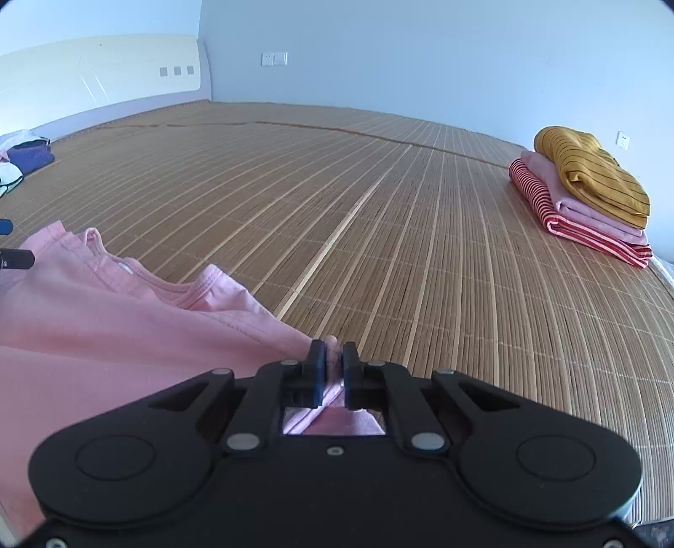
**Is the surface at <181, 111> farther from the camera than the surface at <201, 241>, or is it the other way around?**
The surface at <181, 111>.

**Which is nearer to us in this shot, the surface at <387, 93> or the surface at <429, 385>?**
The surface at <429, 385>.

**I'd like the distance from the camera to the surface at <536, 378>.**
158 millimetres.

